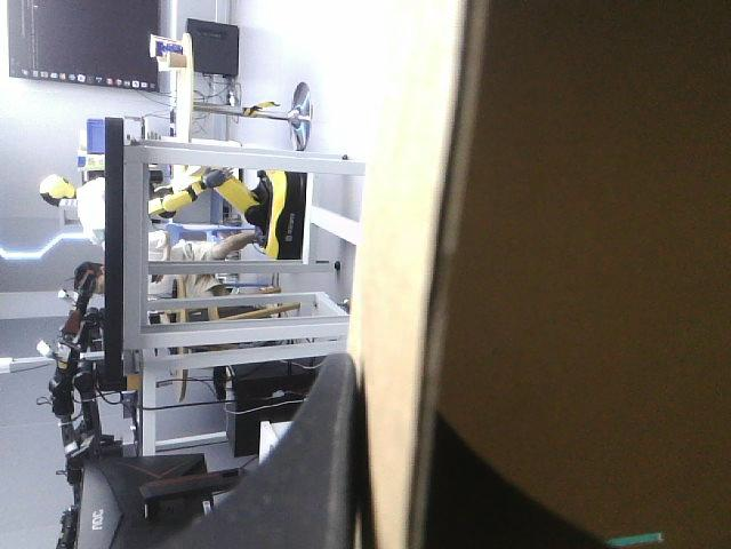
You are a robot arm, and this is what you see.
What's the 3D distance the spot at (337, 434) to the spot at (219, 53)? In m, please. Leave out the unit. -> 5.4
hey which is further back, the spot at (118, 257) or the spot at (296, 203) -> spot at (296, 203)
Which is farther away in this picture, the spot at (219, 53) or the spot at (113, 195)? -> spot at (219, 53)
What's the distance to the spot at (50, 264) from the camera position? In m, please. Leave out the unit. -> 5.1
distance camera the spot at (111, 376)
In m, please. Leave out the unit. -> 1.8
